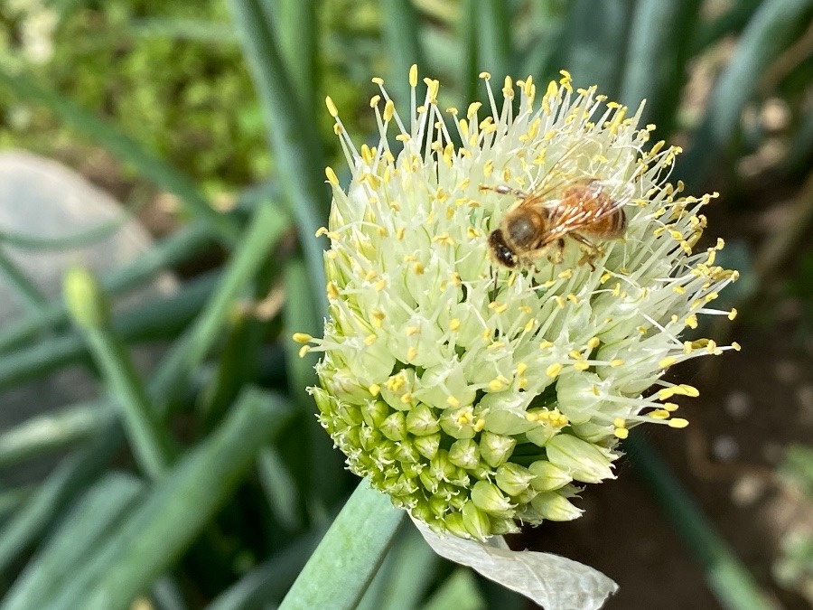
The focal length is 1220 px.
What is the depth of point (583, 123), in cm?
12.2
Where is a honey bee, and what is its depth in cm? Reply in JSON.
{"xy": [557, 221], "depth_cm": 11.3}
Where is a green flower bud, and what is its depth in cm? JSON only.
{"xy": [579, 458], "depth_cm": 10.6}
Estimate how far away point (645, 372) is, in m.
0.110
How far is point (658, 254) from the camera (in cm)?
11.5
